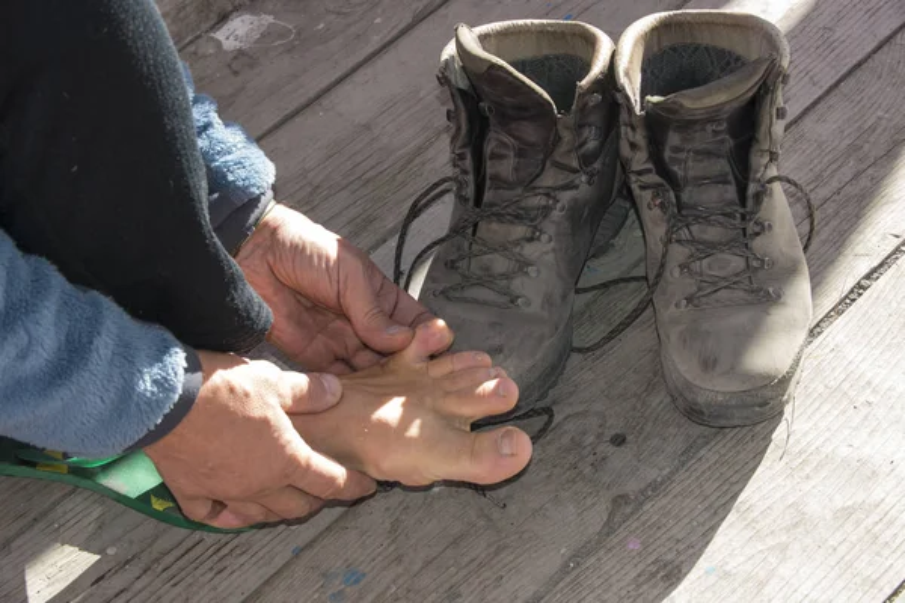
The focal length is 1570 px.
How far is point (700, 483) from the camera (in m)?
1.103
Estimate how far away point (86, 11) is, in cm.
89.1
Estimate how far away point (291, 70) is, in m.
1.418
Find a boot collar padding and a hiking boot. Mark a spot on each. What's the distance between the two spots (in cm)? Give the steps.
Boot collar padding: at (694, 32), depth ≈ 115.6 cm
Hiking boot: at (714, 210), depth ≈ 114.9 cm
Gap across the image ≈ 13.2 cm
Depth gap = 115.6 − 114.9 = 0.7 cm
Distance = √(gap across the image² + depth gap²) = √(13.2² + 0.7²) = 13.2 cm
